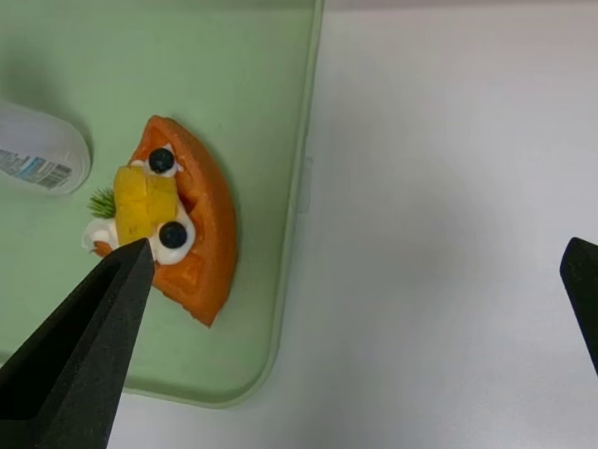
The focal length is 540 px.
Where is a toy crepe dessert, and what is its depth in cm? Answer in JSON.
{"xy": [166, 206], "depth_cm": 25.5}
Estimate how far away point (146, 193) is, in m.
0.26
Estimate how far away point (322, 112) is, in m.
0.30
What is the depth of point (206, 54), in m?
0.32
